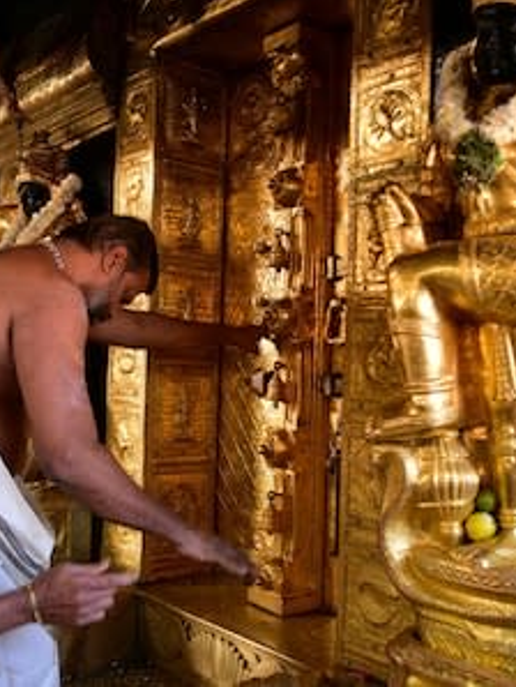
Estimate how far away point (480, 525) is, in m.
2.260
